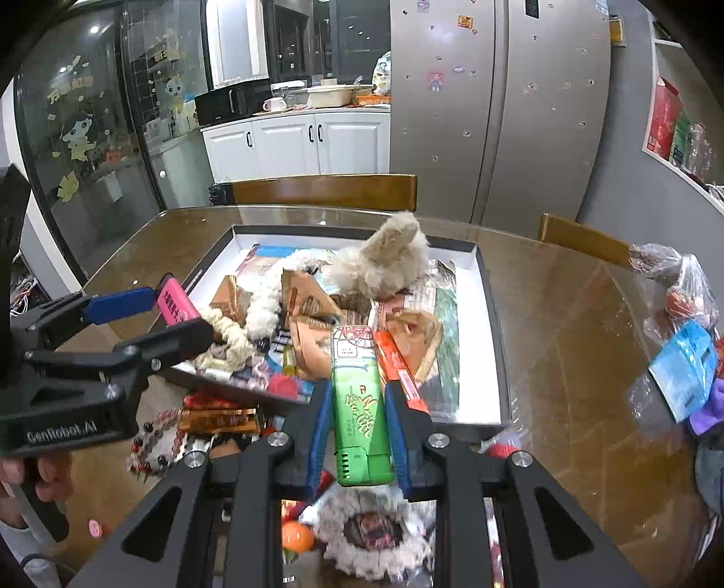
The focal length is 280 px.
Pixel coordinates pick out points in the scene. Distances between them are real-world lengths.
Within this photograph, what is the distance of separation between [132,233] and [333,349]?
1919 millimetres

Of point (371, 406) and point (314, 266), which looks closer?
point (371, 406)

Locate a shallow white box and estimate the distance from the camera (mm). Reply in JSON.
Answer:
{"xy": [490, 334], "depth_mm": 224}

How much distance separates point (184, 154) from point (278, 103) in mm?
835

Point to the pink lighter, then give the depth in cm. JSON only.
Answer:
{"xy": [174, 305], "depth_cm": 14.7}

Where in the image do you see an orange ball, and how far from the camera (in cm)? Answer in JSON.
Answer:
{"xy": [297, 535], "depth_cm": 12.8}

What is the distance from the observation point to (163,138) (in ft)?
4.68

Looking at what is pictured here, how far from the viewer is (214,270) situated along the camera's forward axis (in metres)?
0.31

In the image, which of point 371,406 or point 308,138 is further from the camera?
point 308,138

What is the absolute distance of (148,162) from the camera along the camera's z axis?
120.0cm

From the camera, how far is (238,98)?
1.24m

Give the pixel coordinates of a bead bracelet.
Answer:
(153, 441)

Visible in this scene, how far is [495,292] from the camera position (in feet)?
0.98

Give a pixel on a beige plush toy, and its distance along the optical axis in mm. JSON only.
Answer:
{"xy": [388, 262], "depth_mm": 252}

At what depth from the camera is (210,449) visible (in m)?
0.17

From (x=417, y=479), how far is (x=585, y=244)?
1.889 feet

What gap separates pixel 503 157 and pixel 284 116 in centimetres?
123.9

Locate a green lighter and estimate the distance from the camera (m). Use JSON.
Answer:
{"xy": [359, 407], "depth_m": 0.117}

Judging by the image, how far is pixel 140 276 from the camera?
352 mm

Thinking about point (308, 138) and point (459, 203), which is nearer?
point (459, 203)

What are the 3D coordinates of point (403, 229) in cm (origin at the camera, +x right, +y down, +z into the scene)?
(3.8, -6.7, 21.7)

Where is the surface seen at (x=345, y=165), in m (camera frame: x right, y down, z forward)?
(-0.066, -0.880, 1.505)

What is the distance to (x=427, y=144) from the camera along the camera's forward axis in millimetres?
955
